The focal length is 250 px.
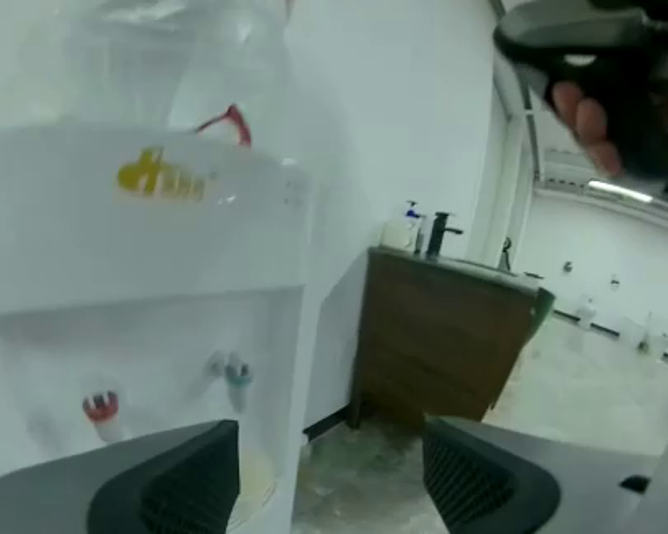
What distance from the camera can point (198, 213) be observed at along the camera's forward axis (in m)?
0.16

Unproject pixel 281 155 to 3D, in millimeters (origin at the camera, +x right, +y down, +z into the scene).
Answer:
(-109, -236, 508)

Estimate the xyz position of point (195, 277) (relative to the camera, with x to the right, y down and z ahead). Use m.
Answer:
(-0.100, 0.006, 0.167)

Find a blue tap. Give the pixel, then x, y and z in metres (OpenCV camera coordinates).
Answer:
(236, 371), at (-0.098, 0.102, 0.223)

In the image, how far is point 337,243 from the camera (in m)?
0.69

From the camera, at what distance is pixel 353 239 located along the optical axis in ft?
2.40

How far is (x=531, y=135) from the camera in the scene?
289.3 centimetres

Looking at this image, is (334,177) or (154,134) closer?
(154,134)

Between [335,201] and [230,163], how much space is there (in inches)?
19.64

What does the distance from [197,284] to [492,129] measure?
114.84 inches

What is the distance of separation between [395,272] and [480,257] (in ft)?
8.27

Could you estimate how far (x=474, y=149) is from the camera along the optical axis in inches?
51.29

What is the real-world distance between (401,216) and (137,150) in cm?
82.0

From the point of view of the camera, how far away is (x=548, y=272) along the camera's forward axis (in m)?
3.92

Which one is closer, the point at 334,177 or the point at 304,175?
the point at 304,175

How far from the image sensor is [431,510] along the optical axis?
533mm

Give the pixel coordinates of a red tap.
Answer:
[103, 409]

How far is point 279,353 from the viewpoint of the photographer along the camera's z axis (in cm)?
25.7
